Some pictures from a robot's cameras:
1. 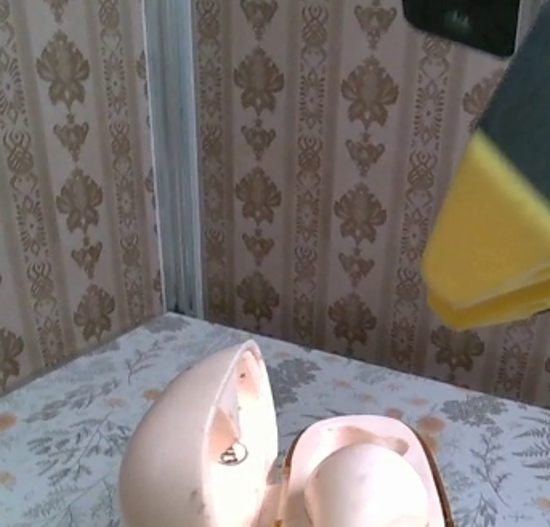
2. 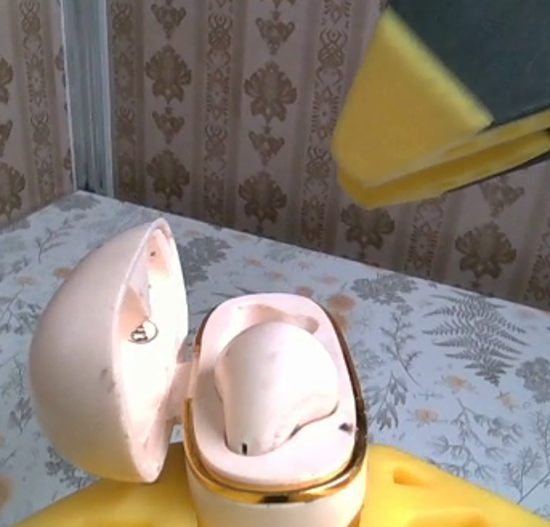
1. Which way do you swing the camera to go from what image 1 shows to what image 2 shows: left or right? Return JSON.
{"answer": "right"}
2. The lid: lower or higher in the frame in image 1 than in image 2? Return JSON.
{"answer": "lower"}
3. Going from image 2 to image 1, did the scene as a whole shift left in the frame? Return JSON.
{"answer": "no"}
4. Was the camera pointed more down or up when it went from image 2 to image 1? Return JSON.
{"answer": "up"}
